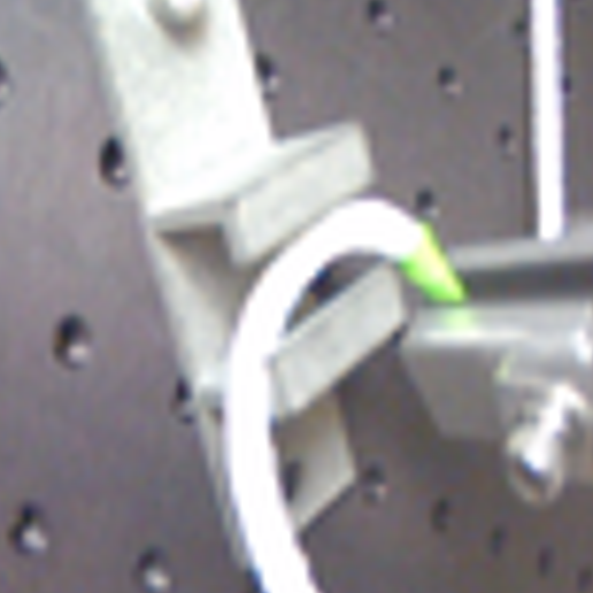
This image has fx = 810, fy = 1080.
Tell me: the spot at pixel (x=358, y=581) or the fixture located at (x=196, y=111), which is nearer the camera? fixture located at (x=196, y=111)
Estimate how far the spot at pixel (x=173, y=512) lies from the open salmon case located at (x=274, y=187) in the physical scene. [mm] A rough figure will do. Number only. open salmon case not found
